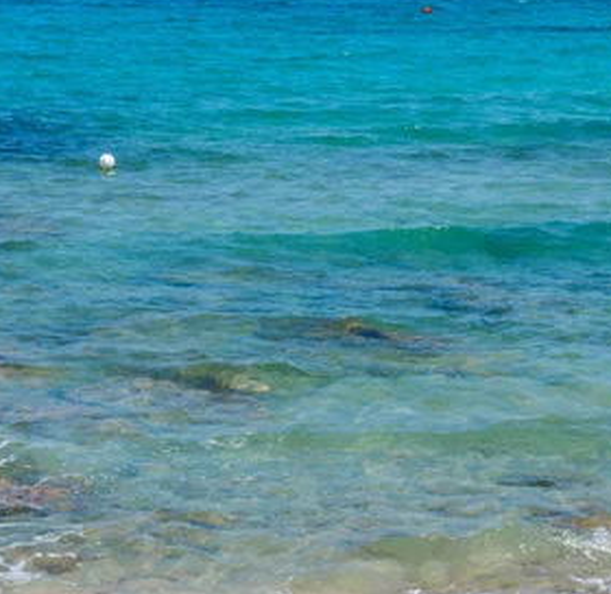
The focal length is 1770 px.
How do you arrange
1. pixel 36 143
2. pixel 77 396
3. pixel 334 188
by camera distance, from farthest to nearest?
pixel 36 143, pixel 334 188, pixel 77 396

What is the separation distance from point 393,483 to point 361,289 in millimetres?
6252

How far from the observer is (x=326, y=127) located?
3264 centimetres

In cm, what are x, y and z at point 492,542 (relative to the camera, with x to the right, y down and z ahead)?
(118, 156, 1115)

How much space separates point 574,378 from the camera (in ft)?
48.3

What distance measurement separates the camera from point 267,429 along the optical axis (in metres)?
13.5

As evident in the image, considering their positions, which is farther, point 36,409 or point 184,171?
point 184,171

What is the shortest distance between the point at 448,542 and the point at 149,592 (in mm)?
1950

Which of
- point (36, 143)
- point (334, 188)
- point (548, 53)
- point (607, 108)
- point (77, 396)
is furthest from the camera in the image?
point (548, 53)

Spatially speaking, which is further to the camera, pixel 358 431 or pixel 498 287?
pixel 498 287

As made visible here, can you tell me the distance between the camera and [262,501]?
11928 millimetres

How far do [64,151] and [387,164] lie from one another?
5473 millimetres

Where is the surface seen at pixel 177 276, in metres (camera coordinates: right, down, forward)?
(-1.37, -0.22, 19.10)

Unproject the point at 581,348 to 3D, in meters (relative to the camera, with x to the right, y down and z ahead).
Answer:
(2.49, 0.46, 15.82)

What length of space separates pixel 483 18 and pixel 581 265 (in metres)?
48.9

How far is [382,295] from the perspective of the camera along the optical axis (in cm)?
1801

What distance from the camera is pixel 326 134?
31.7m

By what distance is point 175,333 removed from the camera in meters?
16.5

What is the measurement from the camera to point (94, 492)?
12076 millimetres

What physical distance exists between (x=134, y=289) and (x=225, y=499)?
676 cm

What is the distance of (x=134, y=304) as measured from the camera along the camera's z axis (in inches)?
695

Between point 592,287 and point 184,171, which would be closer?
point 592,287

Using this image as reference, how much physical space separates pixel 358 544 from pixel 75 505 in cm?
200
